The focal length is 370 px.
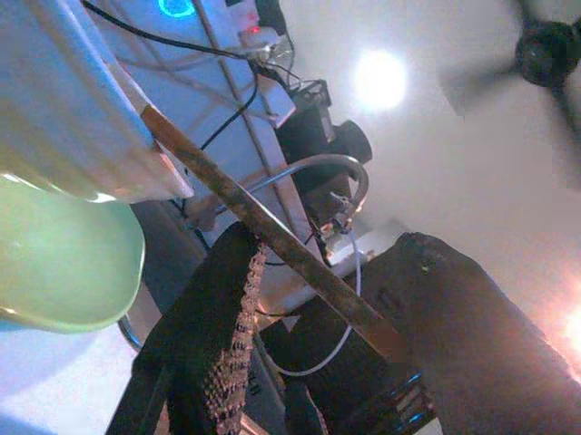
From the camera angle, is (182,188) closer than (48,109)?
No

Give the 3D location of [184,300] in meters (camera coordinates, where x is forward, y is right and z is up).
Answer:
(0.069, -0.020, -0.015)

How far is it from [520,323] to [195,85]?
0.605m

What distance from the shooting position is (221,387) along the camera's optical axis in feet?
0.199

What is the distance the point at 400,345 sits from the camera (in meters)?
0.080

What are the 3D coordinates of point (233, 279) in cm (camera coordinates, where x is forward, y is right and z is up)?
(7.4, -1.1, -1.2)

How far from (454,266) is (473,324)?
0.015m

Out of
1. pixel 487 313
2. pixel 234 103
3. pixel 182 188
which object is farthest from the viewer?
pixel 234 103

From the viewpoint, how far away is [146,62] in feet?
1.725

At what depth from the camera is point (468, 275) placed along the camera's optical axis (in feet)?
0.246

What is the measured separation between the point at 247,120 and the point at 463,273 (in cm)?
61.4

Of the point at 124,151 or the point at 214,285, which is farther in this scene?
the point at 124,151

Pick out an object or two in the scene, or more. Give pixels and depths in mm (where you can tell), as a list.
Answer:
- curved faucet spout [317, 161]
- bright ceiling lamp [379, 80]
- ceiling fan [548, 50]
- chopstick shaft [263, 227]: 89 mm

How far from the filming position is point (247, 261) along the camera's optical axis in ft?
0.271

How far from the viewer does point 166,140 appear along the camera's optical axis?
0.357 feet

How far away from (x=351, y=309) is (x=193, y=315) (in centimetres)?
3.7

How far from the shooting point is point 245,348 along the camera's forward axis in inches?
2.81

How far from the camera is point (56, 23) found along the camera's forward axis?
81mm
